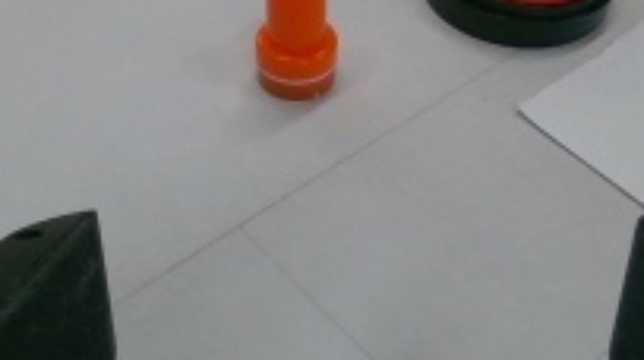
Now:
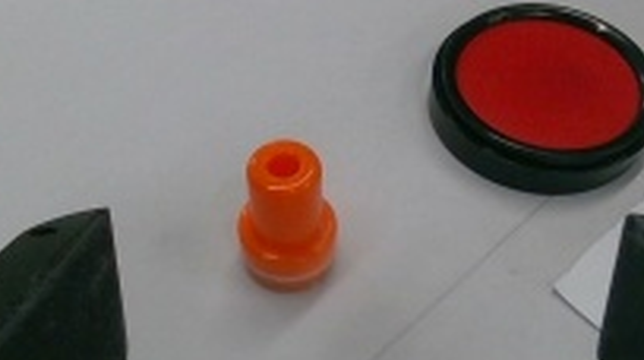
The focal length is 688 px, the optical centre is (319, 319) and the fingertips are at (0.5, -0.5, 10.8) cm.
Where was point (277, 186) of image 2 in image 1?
out of view
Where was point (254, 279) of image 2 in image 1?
[266, 89]
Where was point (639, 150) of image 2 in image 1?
[598, 9]
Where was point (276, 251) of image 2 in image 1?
[287, 54]
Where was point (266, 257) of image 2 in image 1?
[278, 59]
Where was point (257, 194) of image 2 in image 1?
out of view
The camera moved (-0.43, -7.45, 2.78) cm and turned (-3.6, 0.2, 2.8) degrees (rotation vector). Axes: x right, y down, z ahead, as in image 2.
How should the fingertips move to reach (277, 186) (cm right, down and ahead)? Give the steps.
Match in image 1: out of view, so can't triangulate
Depth by eye ≈ 15.6 cm
Right of the camera = (x - centre x) * depth / focal length = (277 - 319) * 15.6 / 688 = -1.0 cm
Down from the camera = (y - centre y) * depth / focal length = (186 - 319) * 15.6 / 688 = -3.0 cm
Offset = (right, down, depth) - fingertips = (-1.0, -3.0, 15.6) - (0.5, -0.5, 10.8) = (-1.5, -2.5, 4.8) cm
Is that point where the fingertips would close? no
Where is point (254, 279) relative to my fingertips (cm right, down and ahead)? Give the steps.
Match in image 1: (266, 89)
Lens distortion: small
Without the rotation = (266, 89) rotated by (3.6, -0.2, -2.8) degrees = (250, 43)
Parallax in y = 43 - 279 = -236 px
Pixels from centre = 43 - 319 = -276 px
Depth = (focal length * move down - pixels from centre * move ahead) / parallax = (688 * (-7.45) - (-276) * 2.78) / (-236) = (-5125.6 - (-767.28)) / (-236) = -4358.32 / (-236) = 18.5 cm
Right of the camera = (x - centre x) * depth / focal length = (254 - 319) * 18.5 / 688 = -1.7 cm
Down from the camera = (y - centre y) * depth / focal length = (279 - 319) * 18.5 / 688 = -1.1 cm
Offset = (right, down, depth) - fingertips = (-1.7, -1.1, 18.5) - (0.5, -0.5, 10.8) = (-2.2, -0.6, 7.7) cm
Is that point where the fingertips would close? no
